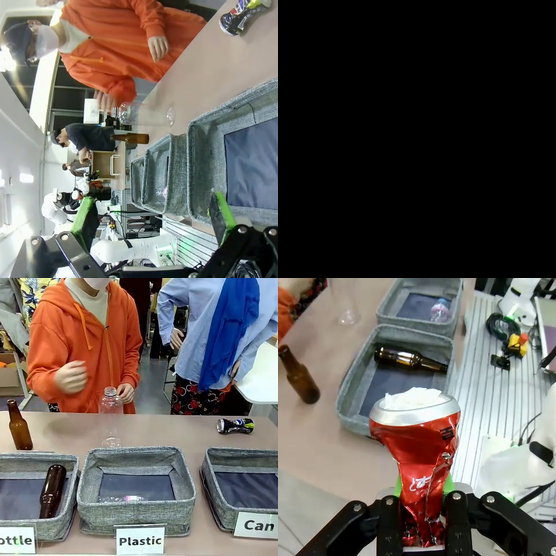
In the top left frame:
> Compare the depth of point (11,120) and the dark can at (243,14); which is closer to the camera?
the dark can at (243,14)
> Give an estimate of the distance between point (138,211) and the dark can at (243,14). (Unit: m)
2.390 m
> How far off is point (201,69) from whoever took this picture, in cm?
58.2 cm
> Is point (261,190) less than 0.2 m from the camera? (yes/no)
no
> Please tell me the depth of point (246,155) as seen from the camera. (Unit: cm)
38.2 cm
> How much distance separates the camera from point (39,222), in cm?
490.8 cm
